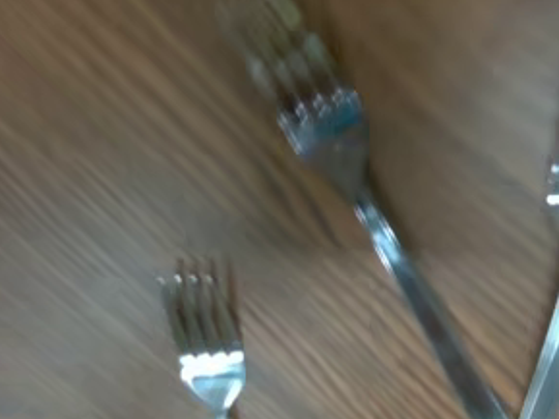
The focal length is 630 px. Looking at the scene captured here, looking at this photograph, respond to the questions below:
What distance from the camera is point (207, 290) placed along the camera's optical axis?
23.8cm

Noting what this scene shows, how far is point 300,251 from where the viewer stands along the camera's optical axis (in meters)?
0.226

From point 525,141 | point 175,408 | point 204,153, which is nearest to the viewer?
point 525,141

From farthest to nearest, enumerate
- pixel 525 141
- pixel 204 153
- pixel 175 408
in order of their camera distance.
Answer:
1. pixel 175 408
2. pixel 204 153
3. pixel 525 141

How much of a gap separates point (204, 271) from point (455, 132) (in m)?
0.103

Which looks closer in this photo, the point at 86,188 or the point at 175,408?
the point at 86,188

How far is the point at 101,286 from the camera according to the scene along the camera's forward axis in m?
0.245

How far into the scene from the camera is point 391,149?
0.210m

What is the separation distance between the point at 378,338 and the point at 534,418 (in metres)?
0.070

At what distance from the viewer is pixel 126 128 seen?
0.739 feet

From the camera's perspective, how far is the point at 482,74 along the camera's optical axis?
0.197 m

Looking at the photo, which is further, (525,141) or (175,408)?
(175,408)

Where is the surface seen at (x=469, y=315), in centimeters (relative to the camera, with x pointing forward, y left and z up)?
(22.1, -6.9, -3.9)

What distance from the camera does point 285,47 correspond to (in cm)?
20.7

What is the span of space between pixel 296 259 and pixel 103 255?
0.072 m

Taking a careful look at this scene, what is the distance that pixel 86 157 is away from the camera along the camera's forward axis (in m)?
0.231

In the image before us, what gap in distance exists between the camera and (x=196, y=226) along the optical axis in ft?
0.758

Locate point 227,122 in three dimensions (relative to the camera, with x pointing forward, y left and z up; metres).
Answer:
(0.218, 0.017, 0.029)

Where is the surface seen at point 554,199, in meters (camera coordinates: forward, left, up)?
(0.203, -0.093, 0.004)

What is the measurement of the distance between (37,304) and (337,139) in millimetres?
133

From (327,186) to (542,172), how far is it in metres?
0.073

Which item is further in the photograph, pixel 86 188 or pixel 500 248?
pixel 86 188
